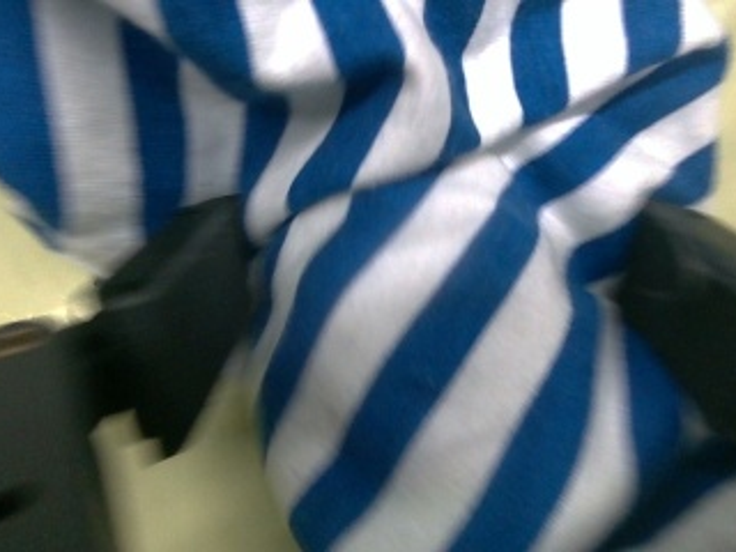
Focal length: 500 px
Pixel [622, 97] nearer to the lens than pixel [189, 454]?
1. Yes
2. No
1
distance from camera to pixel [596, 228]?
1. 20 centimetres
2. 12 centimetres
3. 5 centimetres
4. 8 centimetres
4
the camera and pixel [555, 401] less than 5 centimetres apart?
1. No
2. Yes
1
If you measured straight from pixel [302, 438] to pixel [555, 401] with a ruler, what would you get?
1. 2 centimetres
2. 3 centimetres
2
